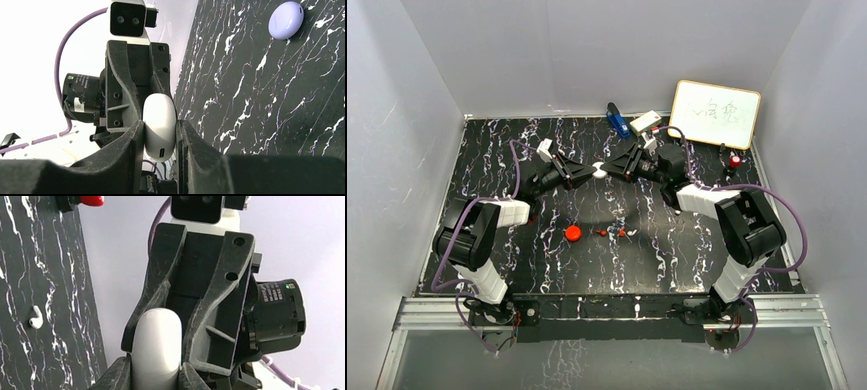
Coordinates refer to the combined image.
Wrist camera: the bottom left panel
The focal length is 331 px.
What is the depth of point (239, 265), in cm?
21.5
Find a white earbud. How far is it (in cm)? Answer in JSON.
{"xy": [36, 319], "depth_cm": 42.7}
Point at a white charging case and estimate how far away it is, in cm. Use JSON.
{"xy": [157, 351], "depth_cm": 13.5}
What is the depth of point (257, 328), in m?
0.303
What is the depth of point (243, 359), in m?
0.333
